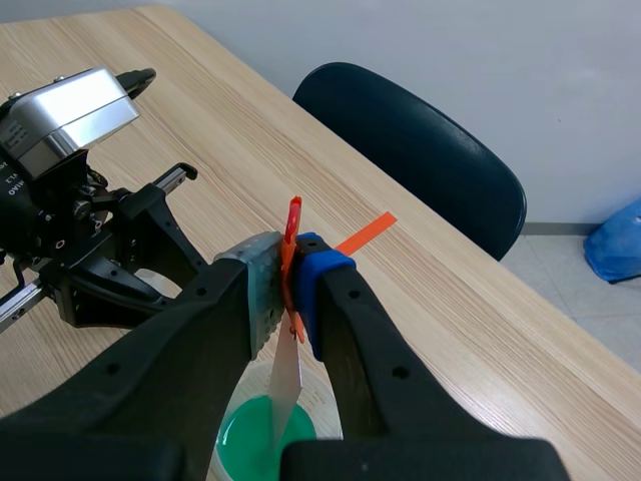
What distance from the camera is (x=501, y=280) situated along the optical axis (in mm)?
511

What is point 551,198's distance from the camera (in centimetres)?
147.3

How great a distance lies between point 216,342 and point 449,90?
1.093m

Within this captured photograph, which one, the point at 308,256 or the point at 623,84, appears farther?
the point at 623,84

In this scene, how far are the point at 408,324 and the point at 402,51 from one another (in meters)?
0.738

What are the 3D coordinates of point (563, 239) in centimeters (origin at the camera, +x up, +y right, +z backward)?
(-0.7, 102.8, -168.7)

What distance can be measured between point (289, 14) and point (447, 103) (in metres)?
0.485

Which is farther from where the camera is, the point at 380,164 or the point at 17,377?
the point at 380,164

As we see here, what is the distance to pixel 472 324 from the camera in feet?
1.502

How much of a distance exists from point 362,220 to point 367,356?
0.459m

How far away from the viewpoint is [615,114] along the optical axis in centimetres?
119.6

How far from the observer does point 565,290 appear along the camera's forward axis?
151.4 cm

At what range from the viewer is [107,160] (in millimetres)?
495

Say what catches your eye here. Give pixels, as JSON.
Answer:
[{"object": "orange tie", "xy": [292, 252]}]

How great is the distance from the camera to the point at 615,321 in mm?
1476

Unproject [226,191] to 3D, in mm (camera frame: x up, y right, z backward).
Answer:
(60, -128, -505)

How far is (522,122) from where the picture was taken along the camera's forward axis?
1.162m

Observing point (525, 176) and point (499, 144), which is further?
point (525, 176)
